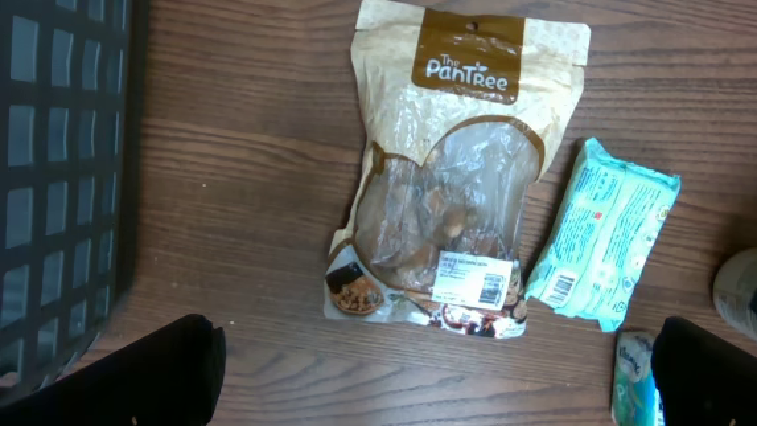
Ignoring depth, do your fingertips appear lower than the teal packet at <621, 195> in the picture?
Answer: Yes
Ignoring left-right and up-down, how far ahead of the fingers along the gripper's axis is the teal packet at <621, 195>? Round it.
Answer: About 7 inches
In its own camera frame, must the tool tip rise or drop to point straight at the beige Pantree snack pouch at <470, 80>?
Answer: Up
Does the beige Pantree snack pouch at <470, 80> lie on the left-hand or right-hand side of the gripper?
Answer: Right
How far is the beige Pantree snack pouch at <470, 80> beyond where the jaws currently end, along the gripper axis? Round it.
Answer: About 8 inches
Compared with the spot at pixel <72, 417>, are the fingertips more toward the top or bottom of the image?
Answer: Top
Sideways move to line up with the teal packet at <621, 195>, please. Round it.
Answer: 5 inches to the right
